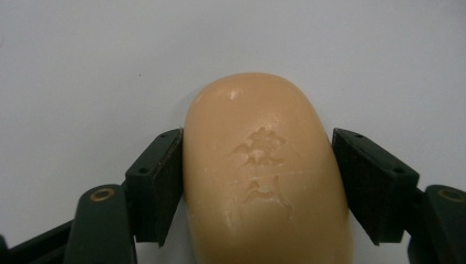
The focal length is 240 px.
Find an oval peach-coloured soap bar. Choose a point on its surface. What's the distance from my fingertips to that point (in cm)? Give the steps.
Where the fingertips would meet: pixel (253, 147), depth ≈ 11.4 cm
Oval peach-coloured soap bar: pixel (264, 193), depth ≈ 7.0 cm
Forward = object depth − fingertip depth = 7.0 − 11.4 = -4.4 cm
Right of the fingertips ≈ 0.0 cm
Down from the fingertips ≈ 1.0 cm
Straight-line distance = √(forward² + right² + down²) = √((-4.4)² + 0.0² + 1.0²) = 4.5 cm
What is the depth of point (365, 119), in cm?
11.6
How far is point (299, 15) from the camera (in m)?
0.139
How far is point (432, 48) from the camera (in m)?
0.131
